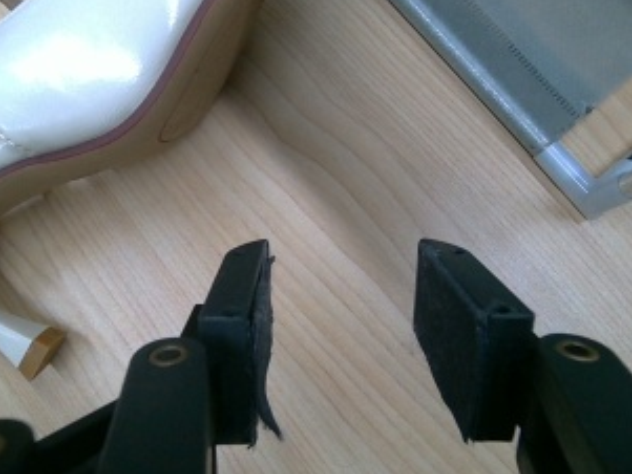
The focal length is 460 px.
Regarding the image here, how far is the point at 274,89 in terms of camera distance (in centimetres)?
19.7

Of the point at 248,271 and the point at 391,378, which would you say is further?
the point at 391,378

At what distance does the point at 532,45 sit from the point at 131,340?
21.2cm

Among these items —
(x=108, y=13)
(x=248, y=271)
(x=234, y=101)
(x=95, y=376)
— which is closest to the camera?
(x=248, y=271)

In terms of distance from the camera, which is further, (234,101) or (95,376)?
(234,101)

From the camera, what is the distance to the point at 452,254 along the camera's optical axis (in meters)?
0.093

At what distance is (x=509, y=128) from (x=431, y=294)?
13.3cm

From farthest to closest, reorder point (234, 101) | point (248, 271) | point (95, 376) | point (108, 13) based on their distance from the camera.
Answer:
point (234, 101)
point (95, 376)
point (108, 13)
point (248, 271)

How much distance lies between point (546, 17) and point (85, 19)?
19.1cm

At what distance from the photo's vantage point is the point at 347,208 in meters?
0.190

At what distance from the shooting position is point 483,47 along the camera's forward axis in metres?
0.203

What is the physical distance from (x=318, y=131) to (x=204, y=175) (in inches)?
2.02

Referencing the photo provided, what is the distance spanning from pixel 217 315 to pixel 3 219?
0.156 m

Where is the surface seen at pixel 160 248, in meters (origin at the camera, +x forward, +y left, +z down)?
(0.183, 0.063, 0.005)

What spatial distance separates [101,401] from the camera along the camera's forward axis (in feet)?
0.564

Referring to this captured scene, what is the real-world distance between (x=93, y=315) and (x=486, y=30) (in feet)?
0.676

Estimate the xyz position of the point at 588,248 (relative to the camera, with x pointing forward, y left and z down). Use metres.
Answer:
(0.193, -0.114, 0.005)

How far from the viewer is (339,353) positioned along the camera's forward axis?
0.180m

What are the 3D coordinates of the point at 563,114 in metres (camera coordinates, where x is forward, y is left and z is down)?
(0.199, -0.107, -0.053)

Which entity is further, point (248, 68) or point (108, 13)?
point (248, 68)

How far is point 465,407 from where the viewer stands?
3.05 inches

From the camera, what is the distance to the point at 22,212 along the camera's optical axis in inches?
7.17

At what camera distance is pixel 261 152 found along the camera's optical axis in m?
0.192
